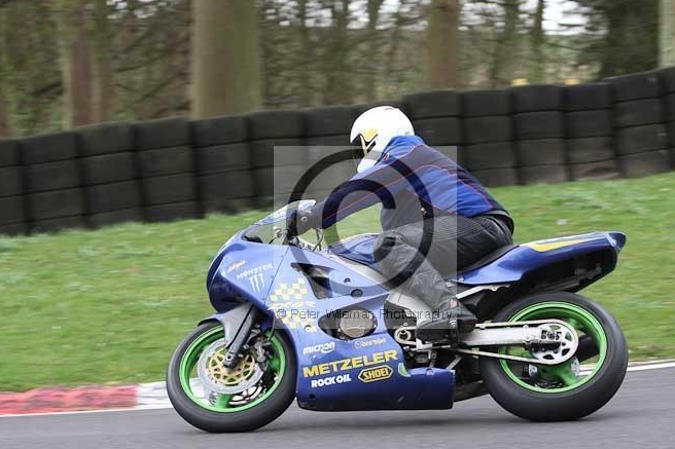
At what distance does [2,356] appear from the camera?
16358mm

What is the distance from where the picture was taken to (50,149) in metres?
23.6

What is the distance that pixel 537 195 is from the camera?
938 inches

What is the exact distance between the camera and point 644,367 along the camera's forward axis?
14.0m

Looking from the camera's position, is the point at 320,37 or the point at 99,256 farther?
the point at 320,37

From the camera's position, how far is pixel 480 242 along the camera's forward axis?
1131 centimetres

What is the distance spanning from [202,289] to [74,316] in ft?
5.40

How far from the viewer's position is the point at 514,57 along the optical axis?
44259 mm

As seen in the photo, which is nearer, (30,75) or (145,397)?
(145,397)

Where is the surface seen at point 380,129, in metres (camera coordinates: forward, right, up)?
(11.56, 0.24, 0.52)

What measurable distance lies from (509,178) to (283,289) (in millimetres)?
13701

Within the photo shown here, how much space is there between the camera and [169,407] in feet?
43.6

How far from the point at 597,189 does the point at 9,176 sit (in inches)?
264

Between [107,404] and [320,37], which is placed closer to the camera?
[107,404]

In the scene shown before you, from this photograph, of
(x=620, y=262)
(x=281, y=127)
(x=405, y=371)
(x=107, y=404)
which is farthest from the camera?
(x=281, y=127)

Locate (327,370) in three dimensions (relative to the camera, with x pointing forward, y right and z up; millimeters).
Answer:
(11145, -52, -779)

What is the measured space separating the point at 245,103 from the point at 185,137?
3266 mm

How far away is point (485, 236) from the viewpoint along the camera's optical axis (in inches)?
445

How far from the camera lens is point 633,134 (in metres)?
25.4

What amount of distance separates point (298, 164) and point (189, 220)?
4.79ft

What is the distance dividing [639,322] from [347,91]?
2710cm

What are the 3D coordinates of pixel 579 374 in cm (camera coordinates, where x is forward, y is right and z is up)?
(1128, 131, -81)

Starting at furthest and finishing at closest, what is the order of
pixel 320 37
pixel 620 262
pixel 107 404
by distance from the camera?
1. pixel 320 37
2. pixel 620 262
3. pixel 107 404
